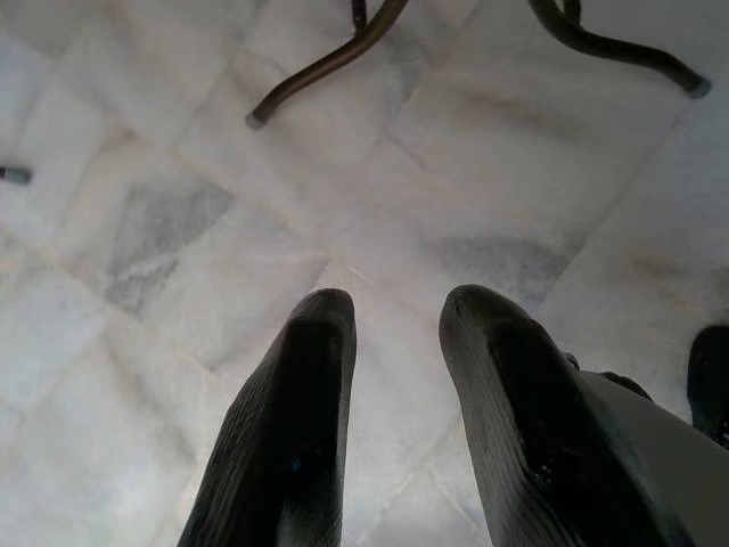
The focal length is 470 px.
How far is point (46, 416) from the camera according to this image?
0.761 m

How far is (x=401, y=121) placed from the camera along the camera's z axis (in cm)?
69.6

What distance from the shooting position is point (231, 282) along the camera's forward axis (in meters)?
0.720

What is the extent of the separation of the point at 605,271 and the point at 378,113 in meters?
0.396

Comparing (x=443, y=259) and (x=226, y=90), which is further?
(x=226, y=90)

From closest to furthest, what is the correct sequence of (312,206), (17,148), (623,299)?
(623,299) → (312,206) → (17,148)

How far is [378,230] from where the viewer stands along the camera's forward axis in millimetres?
688

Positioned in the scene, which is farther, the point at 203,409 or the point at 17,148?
the point at 17,148

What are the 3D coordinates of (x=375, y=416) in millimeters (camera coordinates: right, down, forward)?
(11, 204, 666)

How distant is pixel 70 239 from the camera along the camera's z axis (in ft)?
2.590

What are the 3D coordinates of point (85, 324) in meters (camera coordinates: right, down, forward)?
(-0.461, 0.082, 0.761)

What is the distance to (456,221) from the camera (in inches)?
26.42

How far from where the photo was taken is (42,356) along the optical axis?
77.2cm

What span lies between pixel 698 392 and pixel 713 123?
359 mm

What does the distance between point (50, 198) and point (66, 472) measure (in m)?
0.460

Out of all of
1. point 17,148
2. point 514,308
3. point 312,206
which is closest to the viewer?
point 514,308

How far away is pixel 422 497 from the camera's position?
2.122ft

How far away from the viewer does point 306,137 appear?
72.1 centimetres

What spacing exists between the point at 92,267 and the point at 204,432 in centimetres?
33.3

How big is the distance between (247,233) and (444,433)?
1.364ft

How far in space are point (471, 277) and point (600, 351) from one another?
0.198 meters

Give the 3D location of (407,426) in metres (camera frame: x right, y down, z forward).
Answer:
(0.056, 0.216, 0.657)

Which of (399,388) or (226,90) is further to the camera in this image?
(226,90)
